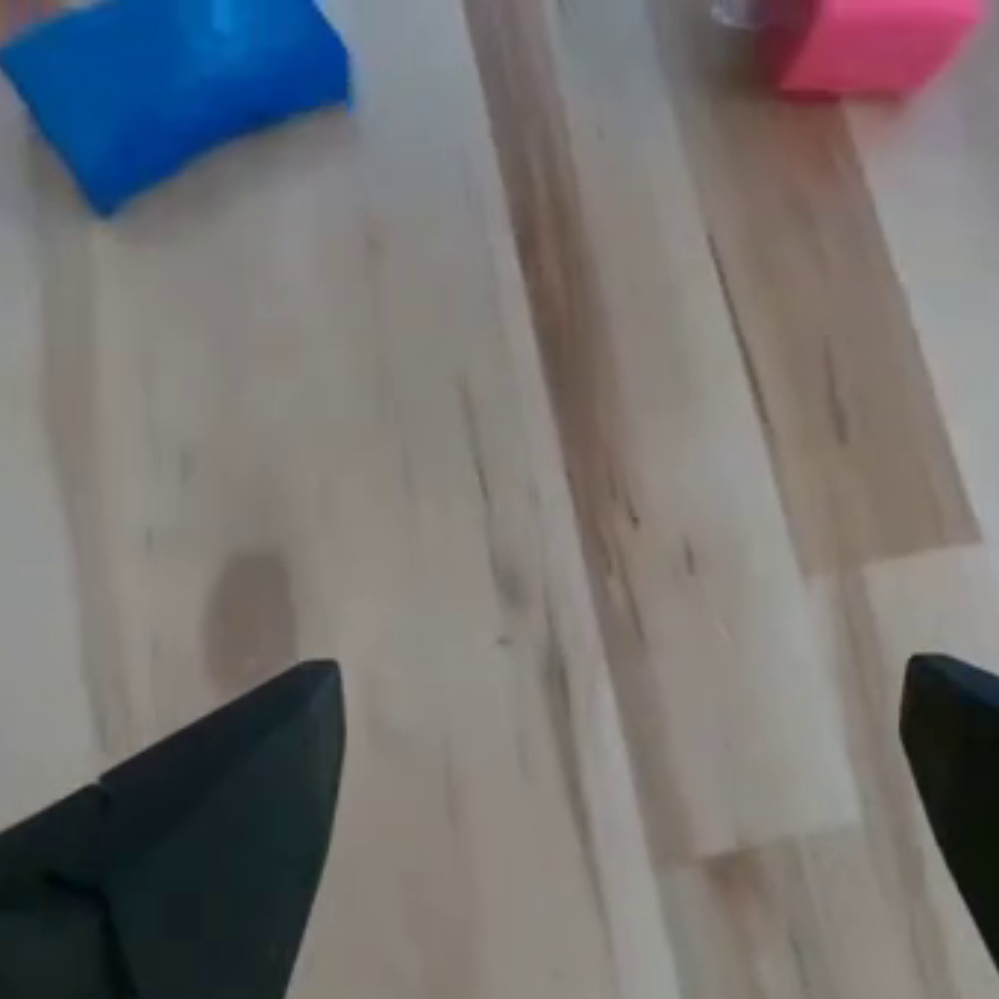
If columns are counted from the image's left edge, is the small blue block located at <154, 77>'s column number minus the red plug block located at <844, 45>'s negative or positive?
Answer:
negative
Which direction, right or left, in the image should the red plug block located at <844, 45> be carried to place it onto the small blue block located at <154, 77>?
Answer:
left
